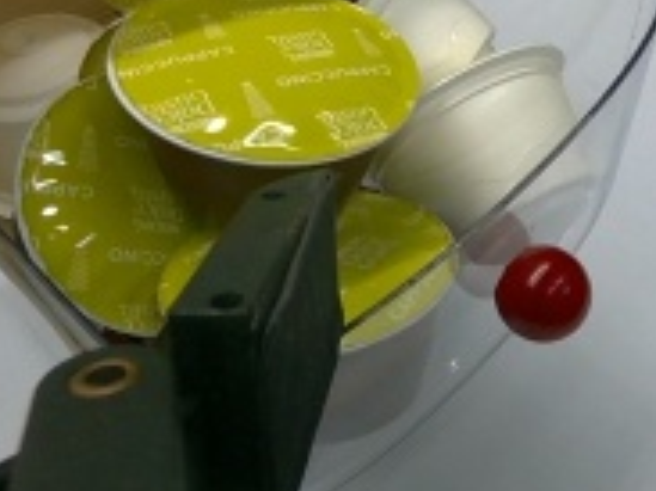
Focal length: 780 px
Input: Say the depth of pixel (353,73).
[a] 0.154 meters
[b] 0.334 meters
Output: a
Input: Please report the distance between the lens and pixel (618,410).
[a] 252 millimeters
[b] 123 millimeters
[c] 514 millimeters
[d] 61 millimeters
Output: a
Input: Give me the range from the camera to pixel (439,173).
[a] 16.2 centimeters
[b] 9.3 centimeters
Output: a
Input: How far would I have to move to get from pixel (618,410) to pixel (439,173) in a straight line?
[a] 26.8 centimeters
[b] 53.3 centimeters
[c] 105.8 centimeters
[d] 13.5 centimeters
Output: d
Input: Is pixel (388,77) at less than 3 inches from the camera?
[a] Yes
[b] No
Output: b
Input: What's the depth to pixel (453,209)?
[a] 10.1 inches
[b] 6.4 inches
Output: b
